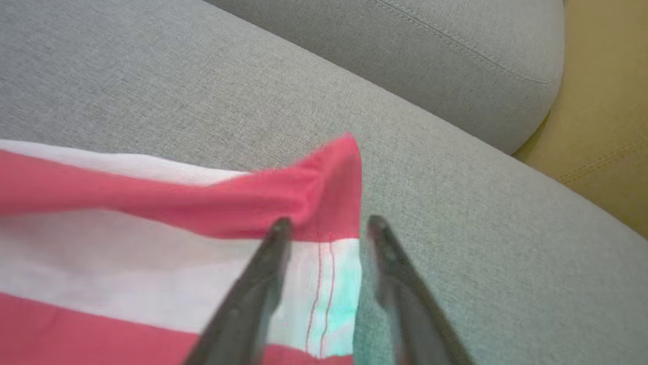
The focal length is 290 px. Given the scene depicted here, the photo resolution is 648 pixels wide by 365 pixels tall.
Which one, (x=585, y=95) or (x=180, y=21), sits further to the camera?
(x=585, y=95)

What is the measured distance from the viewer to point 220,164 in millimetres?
142

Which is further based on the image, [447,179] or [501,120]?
[501,120]

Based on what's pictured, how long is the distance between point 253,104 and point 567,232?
0.223 m

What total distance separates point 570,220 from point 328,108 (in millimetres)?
189

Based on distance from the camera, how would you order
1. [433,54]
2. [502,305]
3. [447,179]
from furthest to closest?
[433,54] > [447,179] > [502,305]

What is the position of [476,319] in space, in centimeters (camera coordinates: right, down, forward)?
(7.6, 6.8, 13.8)

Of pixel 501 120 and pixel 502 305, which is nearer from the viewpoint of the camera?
pixel 502 305

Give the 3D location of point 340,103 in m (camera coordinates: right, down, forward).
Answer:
(0.011, -0.051, 0.190)

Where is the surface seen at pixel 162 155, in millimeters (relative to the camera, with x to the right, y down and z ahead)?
(-76, -13, 137)

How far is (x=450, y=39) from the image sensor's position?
0.331 meters

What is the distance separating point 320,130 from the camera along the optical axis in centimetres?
17.1

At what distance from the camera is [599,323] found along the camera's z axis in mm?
160

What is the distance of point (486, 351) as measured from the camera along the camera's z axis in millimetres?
132

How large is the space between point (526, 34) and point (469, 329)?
37.3 cm

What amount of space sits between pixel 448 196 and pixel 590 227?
126 millimetres

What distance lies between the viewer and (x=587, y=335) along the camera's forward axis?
15.3 centimetres

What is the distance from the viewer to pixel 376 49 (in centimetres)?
35.4

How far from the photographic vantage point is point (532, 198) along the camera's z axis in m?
0.198

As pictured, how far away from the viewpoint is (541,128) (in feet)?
1.254

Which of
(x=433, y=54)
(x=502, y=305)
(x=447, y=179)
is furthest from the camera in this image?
(x=433, y=54)

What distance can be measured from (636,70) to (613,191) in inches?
5.41

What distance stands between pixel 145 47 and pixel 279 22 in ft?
0.779
